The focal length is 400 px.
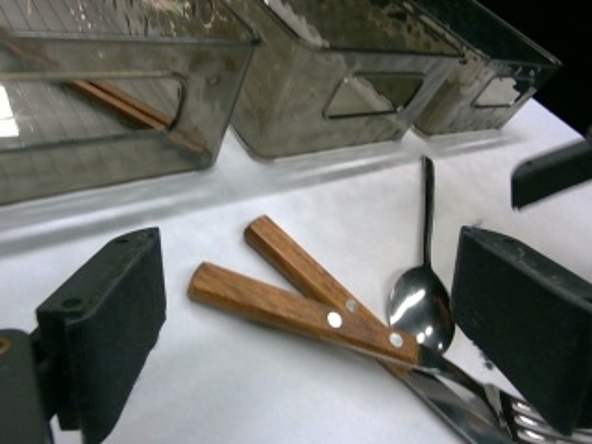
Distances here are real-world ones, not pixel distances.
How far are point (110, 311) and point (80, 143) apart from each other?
0.114 metres

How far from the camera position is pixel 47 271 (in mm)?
149

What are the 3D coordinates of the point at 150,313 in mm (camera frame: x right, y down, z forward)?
(-33, 21, 89)

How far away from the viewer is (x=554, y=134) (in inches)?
19.44

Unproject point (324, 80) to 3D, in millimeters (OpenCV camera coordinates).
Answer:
(15, -75, 215)

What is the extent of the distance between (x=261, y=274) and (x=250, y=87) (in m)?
0.108

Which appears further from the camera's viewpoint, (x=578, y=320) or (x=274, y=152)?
(x=274, y=152)

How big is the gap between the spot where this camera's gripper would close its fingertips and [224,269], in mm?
66

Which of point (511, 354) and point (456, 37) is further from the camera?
point (456, 37)

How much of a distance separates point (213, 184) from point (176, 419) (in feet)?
0.393

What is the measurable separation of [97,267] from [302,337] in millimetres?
114

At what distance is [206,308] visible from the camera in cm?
16.6

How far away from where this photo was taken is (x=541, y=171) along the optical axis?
0.631 ft

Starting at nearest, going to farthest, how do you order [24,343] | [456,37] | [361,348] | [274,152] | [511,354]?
[24,343]
[511,354]
[361,348]
[274,152]
[456,37]

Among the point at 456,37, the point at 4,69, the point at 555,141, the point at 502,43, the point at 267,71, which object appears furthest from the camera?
the point at 555,141

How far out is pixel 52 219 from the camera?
16.4cm

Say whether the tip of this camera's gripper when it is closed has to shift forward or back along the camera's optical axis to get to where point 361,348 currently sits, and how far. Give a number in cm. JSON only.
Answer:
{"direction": "forward", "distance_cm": 5.0}

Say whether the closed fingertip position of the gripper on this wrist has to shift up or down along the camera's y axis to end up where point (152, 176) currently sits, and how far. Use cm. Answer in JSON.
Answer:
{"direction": "up", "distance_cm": 3.0}

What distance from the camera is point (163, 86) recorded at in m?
0.250

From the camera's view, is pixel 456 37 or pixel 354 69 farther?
pixel 456 37

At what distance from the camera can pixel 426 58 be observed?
0.251 meters

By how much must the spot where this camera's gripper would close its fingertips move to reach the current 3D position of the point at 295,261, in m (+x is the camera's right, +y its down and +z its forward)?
(-0.005, 0.011, 0.073)

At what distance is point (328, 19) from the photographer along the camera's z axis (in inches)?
14.92

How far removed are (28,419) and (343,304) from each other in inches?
5.75

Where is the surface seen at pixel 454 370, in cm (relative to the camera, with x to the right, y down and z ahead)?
(6.7, 6.3, 17.3)

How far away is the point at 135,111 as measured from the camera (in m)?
0.216

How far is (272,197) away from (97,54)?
0.117 meters
